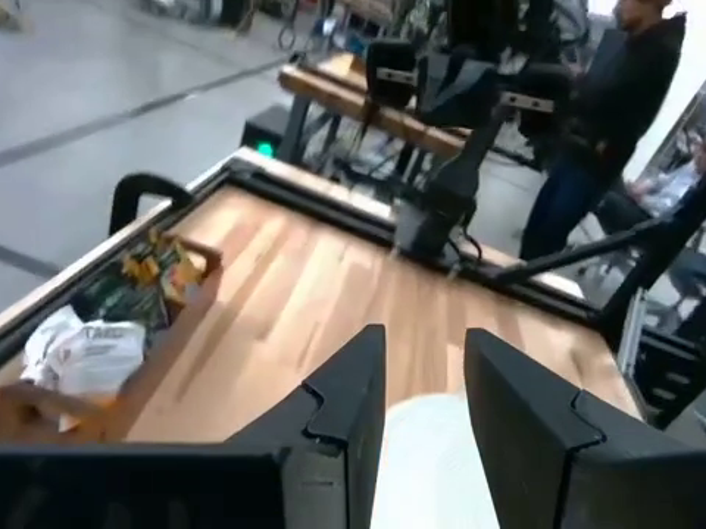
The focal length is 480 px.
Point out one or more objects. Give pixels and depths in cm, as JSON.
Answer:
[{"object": "tea sachets", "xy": [86, 350], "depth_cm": 35.9}]

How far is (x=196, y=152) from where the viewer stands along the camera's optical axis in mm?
2838

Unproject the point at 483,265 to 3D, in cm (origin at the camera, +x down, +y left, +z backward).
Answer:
(0.1, -23.6, -84.4)

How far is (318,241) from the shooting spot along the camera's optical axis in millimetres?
771

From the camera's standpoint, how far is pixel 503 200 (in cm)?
346.4

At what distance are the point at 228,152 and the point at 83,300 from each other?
272.1 cm

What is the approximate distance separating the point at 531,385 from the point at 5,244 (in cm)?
207.2

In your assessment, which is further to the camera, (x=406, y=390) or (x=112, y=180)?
(x=112, y=180)

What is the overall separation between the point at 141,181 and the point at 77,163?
1972 mm

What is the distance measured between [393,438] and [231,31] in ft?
18.890

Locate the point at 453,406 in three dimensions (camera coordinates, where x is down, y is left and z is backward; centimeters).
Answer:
(16.7, -11.9, -55.1)

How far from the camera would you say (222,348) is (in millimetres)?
513

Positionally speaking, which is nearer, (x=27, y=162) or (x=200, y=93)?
(x=27, y=162)

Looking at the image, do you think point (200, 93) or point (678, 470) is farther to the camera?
point (200, 93)

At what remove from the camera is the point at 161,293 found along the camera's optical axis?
1.549 ft

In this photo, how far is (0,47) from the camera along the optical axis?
10.234 feet

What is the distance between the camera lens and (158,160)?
259.9 centimetres

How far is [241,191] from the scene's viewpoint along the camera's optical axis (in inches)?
32.50
